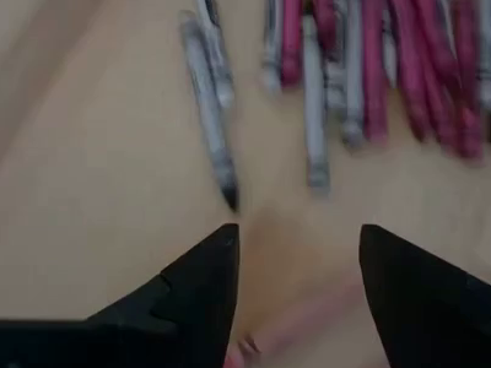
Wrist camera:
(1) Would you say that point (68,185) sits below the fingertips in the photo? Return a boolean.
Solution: false
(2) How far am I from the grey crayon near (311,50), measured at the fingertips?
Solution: ~102mm
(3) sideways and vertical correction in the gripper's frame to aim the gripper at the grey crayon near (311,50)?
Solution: right by 9mm, up by 47mm
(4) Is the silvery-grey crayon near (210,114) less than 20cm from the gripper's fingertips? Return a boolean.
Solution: true
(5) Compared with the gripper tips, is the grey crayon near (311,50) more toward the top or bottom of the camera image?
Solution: top
